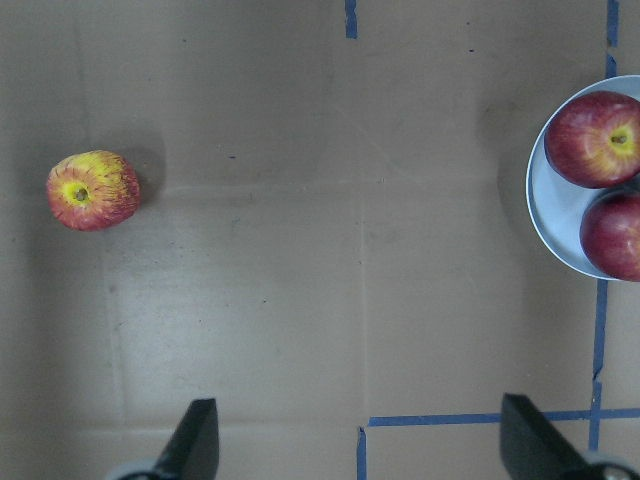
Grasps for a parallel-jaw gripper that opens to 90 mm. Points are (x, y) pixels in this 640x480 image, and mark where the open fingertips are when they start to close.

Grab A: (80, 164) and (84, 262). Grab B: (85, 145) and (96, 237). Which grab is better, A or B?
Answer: B

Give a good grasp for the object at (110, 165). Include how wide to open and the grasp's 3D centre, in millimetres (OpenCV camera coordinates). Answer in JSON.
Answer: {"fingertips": [[92, 140], [106, 240]], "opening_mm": 88, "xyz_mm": [-195, -44, 408]}

